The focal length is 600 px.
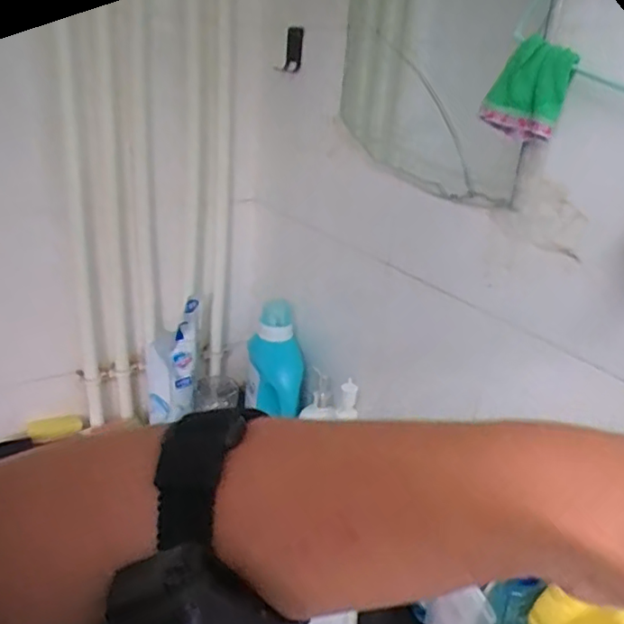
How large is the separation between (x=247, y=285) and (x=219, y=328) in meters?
0.10

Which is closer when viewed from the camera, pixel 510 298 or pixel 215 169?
pixel 510 298

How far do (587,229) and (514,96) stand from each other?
5.65 inches

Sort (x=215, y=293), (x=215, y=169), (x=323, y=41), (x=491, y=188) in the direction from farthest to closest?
(x=215, y=293) → (x=215, y=169) → (x=323, y=41) → (x=491, y=188)

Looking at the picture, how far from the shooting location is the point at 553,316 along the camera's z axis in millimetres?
584

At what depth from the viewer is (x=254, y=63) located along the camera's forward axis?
986 mm

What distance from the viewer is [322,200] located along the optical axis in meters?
1.01

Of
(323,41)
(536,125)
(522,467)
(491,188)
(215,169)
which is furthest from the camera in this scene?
(215,169)

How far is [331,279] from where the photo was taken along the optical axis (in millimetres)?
1117

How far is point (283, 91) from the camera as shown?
1028 mm

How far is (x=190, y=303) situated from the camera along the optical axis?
104.9cm

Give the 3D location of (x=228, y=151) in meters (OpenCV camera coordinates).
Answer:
(-0.139, -0.267, 0.998)

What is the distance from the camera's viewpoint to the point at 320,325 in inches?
39.65

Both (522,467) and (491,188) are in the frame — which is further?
(491,188)

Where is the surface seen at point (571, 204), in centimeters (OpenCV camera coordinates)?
(24.9, -10.4, 57.3)

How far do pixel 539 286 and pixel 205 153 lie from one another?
60.0 cm

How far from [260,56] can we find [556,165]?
600mm

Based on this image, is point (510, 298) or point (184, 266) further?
point (184, 266)

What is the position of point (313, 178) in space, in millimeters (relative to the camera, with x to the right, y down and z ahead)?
(2, -212, 946)

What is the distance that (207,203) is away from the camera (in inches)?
39.94

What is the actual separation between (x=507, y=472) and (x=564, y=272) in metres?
0.47

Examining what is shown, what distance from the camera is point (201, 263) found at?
1.06 m

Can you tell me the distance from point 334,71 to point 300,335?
410mm
